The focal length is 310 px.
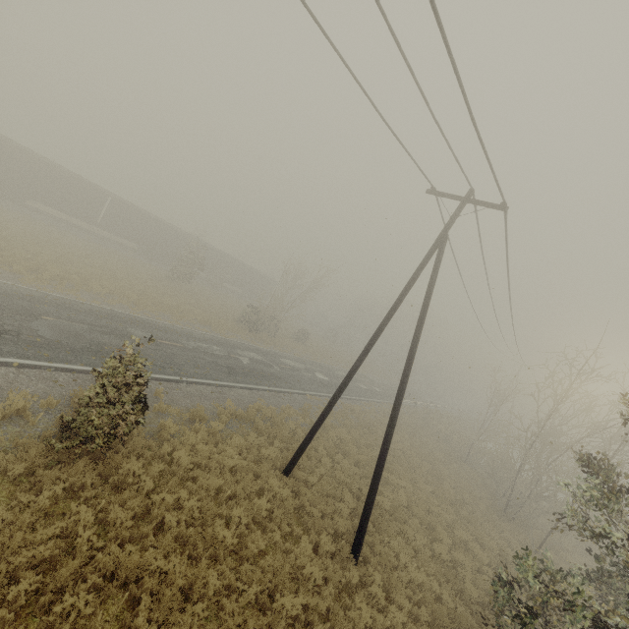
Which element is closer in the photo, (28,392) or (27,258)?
(28,392)

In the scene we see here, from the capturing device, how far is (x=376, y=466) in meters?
9.77

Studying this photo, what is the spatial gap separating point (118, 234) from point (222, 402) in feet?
94.8

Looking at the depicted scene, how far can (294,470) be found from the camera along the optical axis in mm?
12484

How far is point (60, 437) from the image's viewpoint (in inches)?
307

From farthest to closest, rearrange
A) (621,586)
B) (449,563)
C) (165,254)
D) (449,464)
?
(165,254), (449,464), (449,563), (621,586)

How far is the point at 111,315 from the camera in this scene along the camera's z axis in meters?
17.0

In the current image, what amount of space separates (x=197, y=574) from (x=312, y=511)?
4718mm

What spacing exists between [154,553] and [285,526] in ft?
12.6

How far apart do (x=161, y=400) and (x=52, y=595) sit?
6649 millimetres

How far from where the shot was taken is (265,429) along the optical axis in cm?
1430

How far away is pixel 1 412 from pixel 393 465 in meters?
16.4

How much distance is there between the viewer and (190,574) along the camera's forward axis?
646 centimetres

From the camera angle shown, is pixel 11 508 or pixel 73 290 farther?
pixel 73 290

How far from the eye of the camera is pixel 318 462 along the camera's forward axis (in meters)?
14.6

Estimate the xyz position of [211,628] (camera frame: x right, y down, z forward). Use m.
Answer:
(-2.03, 6.22, 6.23)

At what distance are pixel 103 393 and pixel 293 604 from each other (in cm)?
654

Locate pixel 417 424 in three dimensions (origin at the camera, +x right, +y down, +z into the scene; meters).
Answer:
(10.02, 10.69, 30.69)

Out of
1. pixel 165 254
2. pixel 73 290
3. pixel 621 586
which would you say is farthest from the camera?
pixel 165 254

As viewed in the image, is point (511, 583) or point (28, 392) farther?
point (28, 392)

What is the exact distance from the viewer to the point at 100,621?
5.51 m
